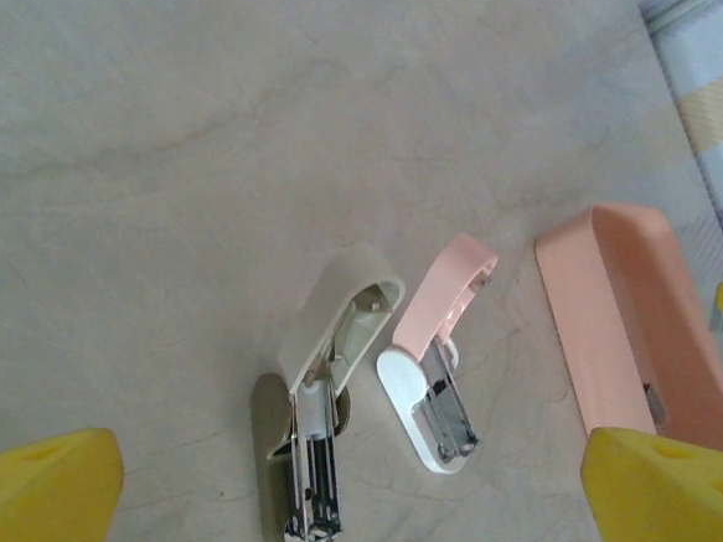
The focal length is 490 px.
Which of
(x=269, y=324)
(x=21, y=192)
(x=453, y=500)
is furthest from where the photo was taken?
(x=453, y=500)

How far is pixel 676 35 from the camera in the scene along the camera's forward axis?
720 millimetres

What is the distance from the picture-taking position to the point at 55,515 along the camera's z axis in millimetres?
73

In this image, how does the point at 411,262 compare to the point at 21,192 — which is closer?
the point at 21,192

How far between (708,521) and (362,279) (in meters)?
0.093

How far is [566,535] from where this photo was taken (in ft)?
0.870

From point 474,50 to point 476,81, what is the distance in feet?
0.097

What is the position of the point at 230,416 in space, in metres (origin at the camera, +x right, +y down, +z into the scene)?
(-0.047, 0.052, 0.173)

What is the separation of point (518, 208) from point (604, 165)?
0.170 meters

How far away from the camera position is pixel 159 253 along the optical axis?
0.173 metres

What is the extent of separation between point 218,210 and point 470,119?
20.3 cm

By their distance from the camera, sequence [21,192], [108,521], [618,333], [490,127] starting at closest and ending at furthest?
[108,521] → [21,192] → [618,333] → [490,127]

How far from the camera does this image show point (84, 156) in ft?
0.548

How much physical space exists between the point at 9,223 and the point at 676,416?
1.408ft

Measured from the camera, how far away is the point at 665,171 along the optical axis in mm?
548

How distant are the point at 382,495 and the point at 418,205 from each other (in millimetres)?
148

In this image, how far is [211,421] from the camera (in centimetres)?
16.8

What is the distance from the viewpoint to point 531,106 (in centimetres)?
39.0

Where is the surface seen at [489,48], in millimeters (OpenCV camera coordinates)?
(98, -171, 375)

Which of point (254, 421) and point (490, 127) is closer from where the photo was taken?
point (254, 421)

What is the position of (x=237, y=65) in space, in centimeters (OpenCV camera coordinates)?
(-5.7, -9.4, 22.0)

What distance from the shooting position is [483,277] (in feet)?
0.588

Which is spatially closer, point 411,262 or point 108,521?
point 108,521
